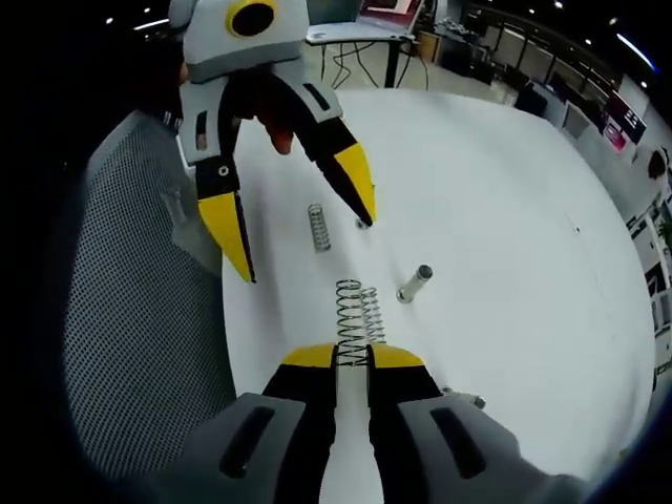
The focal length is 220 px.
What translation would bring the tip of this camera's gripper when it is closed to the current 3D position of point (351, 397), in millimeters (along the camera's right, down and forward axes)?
(3, 62, 32)

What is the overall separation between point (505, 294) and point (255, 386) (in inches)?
10.85

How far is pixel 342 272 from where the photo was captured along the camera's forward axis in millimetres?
215

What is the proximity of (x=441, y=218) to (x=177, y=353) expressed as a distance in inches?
12.56

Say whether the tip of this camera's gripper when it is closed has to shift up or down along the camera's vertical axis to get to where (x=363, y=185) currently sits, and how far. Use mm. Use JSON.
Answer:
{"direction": "up", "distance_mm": 101}

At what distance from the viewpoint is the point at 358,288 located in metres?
0.21

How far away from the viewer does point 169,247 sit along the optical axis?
185mm

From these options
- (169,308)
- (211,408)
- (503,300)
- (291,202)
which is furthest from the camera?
(291,202)

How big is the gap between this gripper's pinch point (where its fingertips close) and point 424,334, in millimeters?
93

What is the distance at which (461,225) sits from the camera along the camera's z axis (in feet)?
0.81

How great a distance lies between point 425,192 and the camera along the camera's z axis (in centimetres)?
27.0

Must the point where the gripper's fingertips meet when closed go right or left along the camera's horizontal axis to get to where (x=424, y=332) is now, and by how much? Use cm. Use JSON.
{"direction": "right", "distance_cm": 7.1}

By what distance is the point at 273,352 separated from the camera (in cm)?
17.7

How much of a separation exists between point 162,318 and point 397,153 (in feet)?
1.19

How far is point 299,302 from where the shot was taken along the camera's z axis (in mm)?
200

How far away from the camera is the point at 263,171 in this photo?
28.8cm

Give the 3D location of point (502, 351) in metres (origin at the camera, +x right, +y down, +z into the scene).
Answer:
(0.165, 0.105, 0.170)

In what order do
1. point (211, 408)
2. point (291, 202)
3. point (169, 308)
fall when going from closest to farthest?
point (211, 408), point (169, 308), point (291, 202)

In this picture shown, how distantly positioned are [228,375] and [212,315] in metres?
0.07

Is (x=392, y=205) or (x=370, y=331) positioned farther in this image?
(x=392, y=205)

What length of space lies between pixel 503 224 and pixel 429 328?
0.19 m

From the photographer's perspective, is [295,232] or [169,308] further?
[295,232]

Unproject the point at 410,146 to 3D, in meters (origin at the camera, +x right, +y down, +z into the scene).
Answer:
(0.107, -0.167, 0.320)

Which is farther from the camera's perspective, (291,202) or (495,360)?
(291,202)

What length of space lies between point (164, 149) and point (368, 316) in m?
0.30

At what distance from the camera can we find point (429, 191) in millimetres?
271

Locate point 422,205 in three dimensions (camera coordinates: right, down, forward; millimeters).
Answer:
(98, -56, 259)
